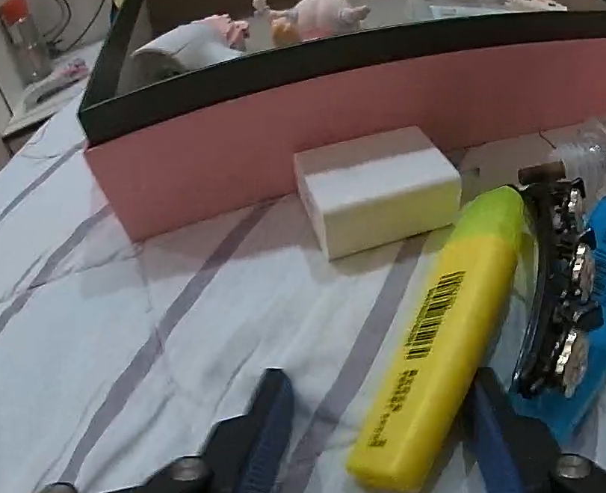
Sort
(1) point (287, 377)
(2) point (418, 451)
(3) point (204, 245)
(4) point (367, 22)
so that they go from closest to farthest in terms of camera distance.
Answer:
(2) point (418, 451) < (1) point (287, 377) < (3) point (204, 245) < (4) point (367, 22)

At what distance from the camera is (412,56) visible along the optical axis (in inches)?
5.87

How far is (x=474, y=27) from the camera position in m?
0.145

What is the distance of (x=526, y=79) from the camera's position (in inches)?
6.43

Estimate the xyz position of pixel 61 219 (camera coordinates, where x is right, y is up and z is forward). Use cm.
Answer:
(-11.0, 1.3, 18.9)

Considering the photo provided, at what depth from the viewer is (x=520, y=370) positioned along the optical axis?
96mm

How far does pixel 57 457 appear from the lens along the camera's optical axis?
11.5 centimetres

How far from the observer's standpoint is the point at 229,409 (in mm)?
121

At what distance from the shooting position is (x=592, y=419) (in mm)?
99

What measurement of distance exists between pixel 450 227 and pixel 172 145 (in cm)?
10.1

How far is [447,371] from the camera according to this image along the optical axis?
10.0 centimetres

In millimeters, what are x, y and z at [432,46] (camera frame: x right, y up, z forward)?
(44, 71, 147)

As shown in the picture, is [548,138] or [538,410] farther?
[548,138]

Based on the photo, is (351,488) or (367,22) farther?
(367,22)

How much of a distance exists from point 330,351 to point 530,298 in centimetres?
6.2

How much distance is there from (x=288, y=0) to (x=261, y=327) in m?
0.280

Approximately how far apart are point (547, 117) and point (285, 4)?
22.8 centimetres

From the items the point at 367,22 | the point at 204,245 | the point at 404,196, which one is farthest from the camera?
the point at 367,22

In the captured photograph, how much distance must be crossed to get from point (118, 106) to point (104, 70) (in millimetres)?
46

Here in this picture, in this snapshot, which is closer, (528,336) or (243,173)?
(528,336)

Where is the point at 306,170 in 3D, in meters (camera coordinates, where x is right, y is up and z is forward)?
(0.001, 0.025, 0.154)

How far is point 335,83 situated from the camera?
150 mm

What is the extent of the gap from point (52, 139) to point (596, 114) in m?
0.298
